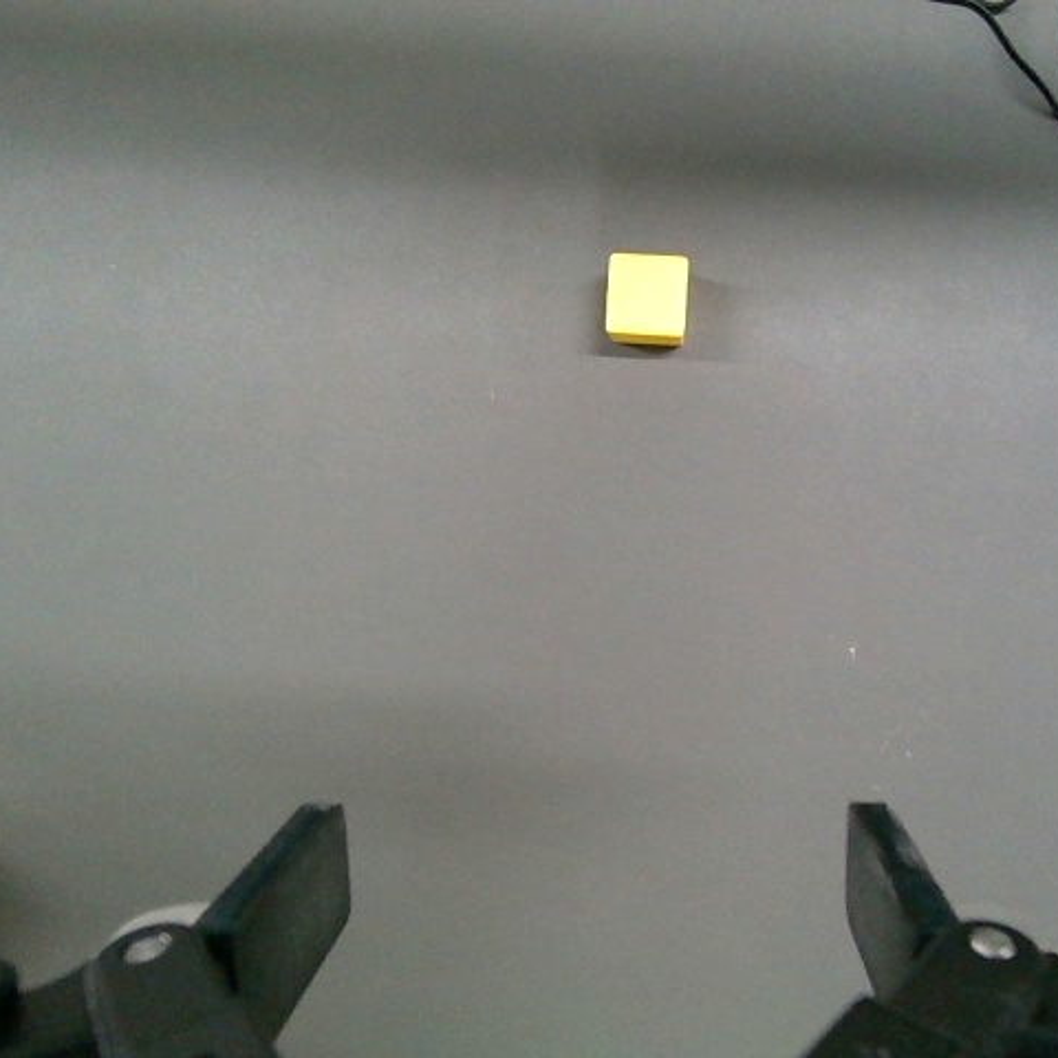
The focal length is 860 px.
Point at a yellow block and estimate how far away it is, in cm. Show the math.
Location: (646, 285)
Edges: (644, 345), (649, 253)
Size in pixels = √((649 − 644)² + (345 − 253)²) = 92 px
True size ≈ 5.7 cm
Distance = focal length × true size ÷ size in pixels = 860 × 5.7 ÷ 92 = 53.3 cm
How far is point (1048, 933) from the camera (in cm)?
61.1
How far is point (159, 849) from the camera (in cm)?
63.9
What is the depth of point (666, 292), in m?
0.536
